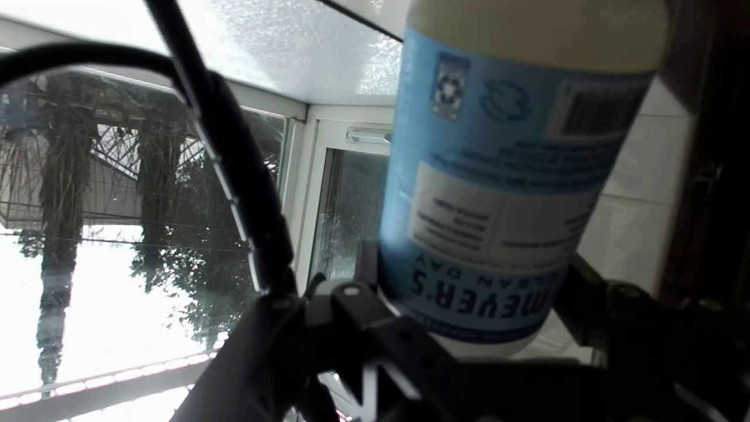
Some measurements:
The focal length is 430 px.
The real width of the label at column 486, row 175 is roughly 5.5 centimeters.
